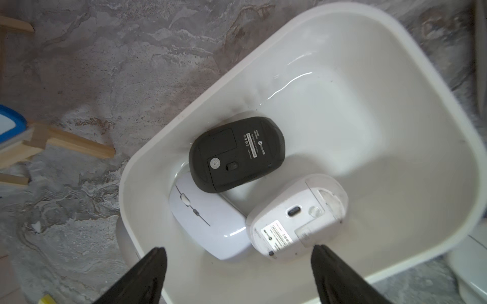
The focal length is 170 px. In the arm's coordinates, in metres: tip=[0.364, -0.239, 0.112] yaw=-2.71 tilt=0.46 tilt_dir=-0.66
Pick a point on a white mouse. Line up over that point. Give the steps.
White mouse: pixel (210, 220)
Going straight down, the gripper lands at: (257, 201)
Error right in the picture ~ -0.048 m
Error up in the picture ~ -0.018 m
Picture right, in the arm's axes = (cos(yaw), sin(yaw)) = (cos(-2.71), sin(-2.71)) = (-0.908, -0.418)
Picture up, in the arm's axes = (-sin(yaw), cos(yaw)) = (0.418, -0.908)
Move = error right * picture right + error up * picture up = -0.048 * (-0.908, -0.418) + (-0.018) * (0.418, -0.908) = (0.036, 0.036) m
Goal = tip + move = (0.364, -0.239) + (0.036, 0.036) = (0.400, -0.203) m
Length of the move = sqrt(0.036**2 + 0.036**2) = 0.051 m
Lined up already (within 0.02 m)? 0.051 >= 0.02, so no
